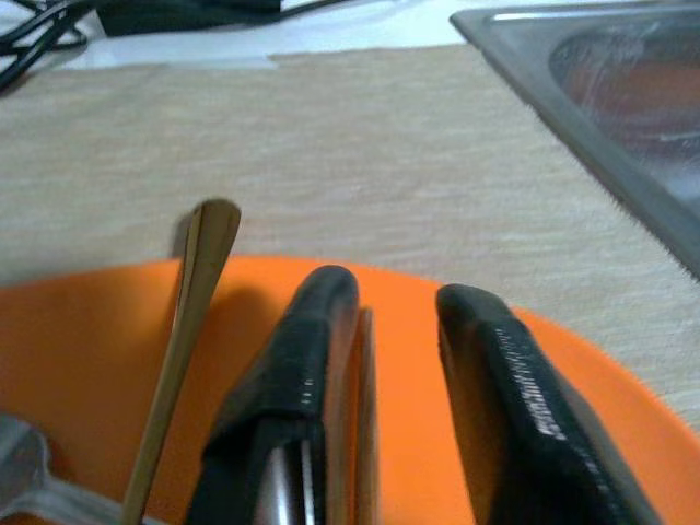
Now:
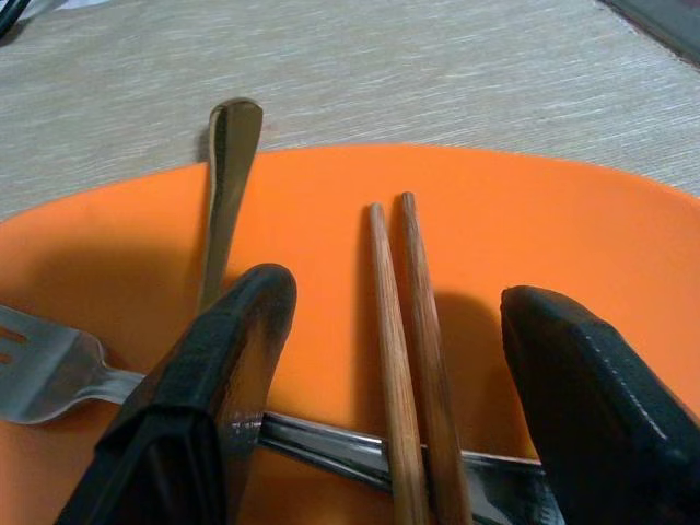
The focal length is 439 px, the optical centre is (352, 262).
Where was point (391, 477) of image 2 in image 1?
out of view
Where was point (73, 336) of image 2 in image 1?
[18, 431]
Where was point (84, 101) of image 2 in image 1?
[73, 166]
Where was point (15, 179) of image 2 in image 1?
out of view
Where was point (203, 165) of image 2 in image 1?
[178, 262]
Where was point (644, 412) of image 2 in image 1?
on the gripper
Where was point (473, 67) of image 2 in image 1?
[442, 187]
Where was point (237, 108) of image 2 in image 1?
[219, 208]
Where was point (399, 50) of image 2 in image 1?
[378, 160]
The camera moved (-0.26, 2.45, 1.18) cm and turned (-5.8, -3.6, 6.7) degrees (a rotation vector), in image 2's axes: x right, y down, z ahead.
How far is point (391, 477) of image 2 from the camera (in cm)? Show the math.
Match in image 1: out of view, so can't triangulate
Depth ~ 8.8 cm
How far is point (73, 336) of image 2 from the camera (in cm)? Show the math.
Match in image 1: (18, 431)
Lens distortion: small
With the camera's turn undone = (18, 431) rotated by (5.8, 3.6, -6.7) degrees = (88, 409)
Shift in y = 409 - 336 = 73 px
Pixels from centre = 409 - 262 = 147 px
Depth = (focal length * move down - pixels from centre * move ahead) / shift = (439 * 2.45 - 147 * 1.18) / 73 = (1075.55 - 173.46) / 73 = 902.09 / 73 = 12.4 cm
